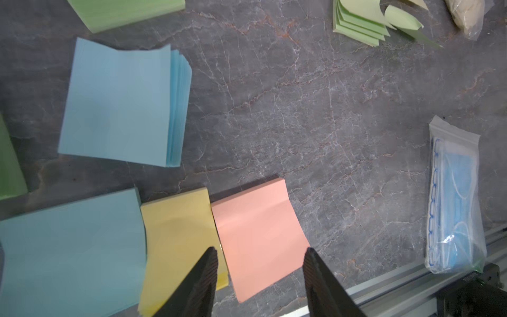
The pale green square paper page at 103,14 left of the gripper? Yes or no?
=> Yes
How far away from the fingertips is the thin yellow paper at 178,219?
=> Around 8.3 cm
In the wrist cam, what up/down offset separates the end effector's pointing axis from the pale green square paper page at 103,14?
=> 11.7 cm up
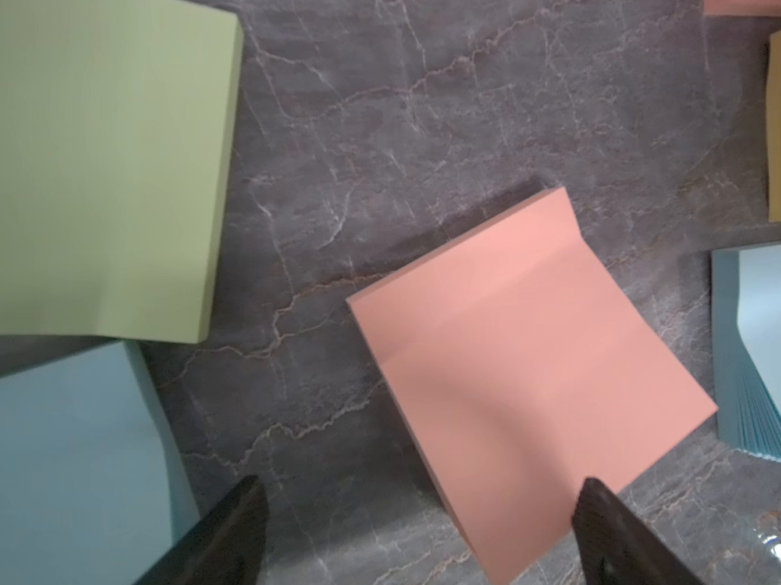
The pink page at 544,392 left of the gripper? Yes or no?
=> No
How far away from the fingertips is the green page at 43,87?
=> Around 12.1 cm
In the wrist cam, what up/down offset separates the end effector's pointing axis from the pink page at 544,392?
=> 1.6 cm up
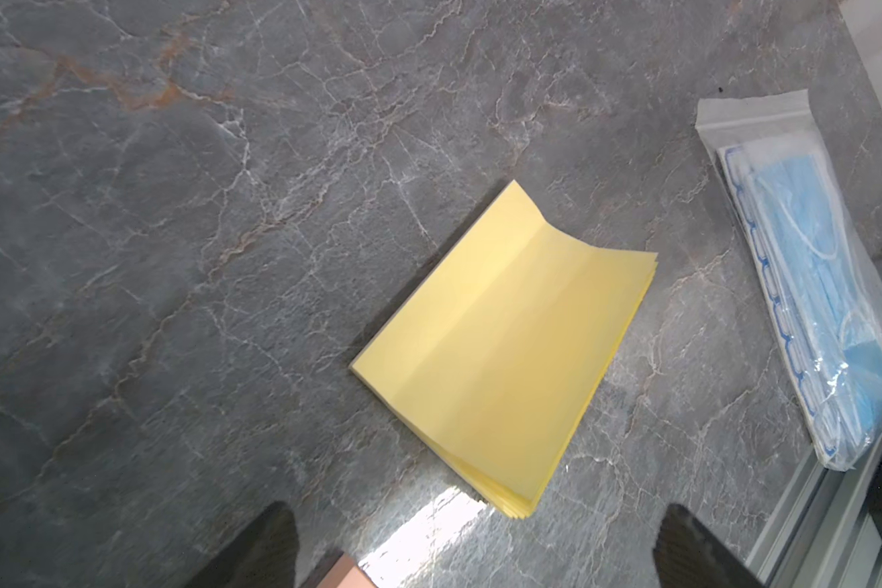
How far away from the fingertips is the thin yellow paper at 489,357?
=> Around 7.9 cm
